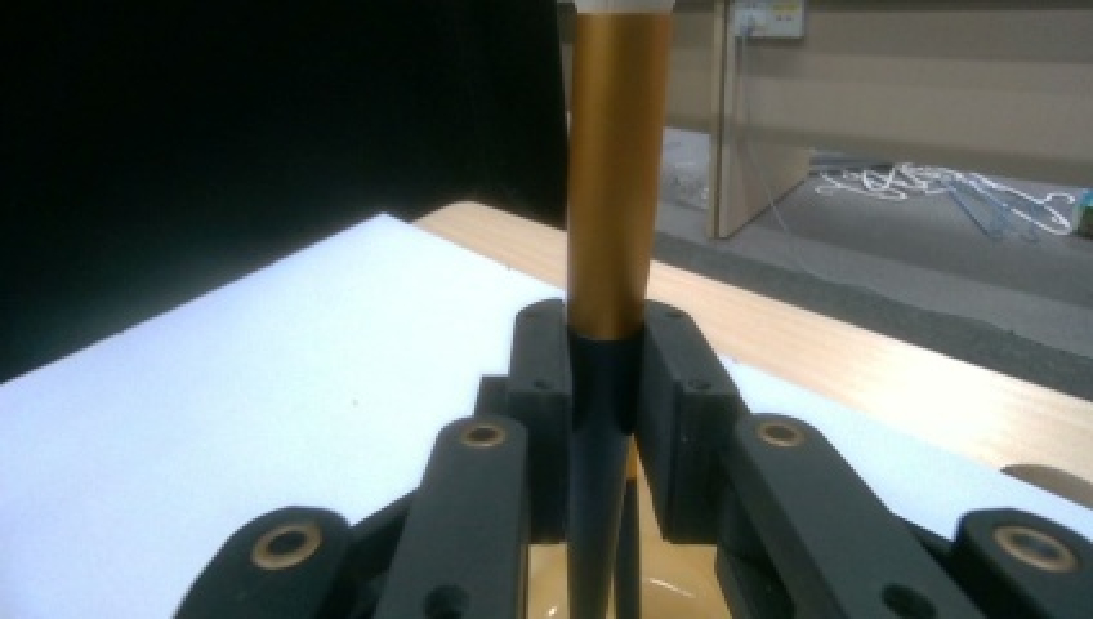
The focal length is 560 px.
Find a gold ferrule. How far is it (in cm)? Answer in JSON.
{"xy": [625, 39], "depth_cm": 7.5}
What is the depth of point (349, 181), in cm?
84.9
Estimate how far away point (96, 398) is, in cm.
37.2
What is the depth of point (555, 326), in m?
0.095
